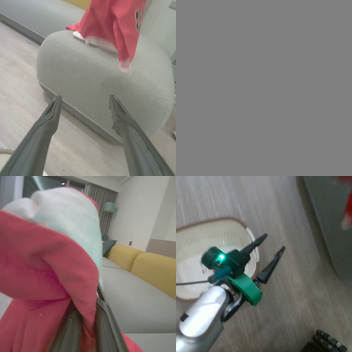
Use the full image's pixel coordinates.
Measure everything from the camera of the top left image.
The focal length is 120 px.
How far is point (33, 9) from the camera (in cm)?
101.4
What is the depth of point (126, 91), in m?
0.390
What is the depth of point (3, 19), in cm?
130.1
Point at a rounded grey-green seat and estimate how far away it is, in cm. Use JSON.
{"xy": [91, 70], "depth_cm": 42.8}
